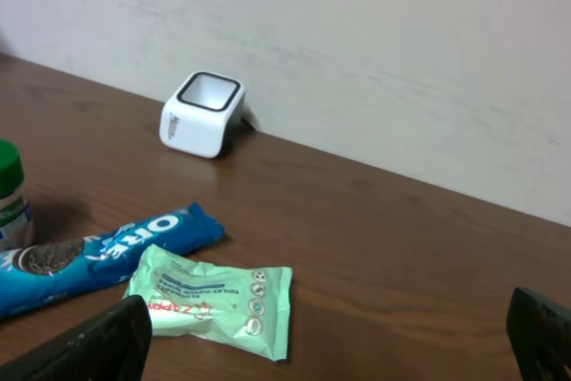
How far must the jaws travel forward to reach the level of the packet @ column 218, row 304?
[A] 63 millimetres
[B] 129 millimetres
[B]
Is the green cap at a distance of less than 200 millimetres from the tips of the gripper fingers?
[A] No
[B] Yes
[A]
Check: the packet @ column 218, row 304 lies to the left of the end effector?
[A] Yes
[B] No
[A]
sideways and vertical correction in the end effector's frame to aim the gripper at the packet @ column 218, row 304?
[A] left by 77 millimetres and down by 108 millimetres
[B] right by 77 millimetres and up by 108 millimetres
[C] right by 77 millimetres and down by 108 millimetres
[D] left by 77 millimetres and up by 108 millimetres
[A]
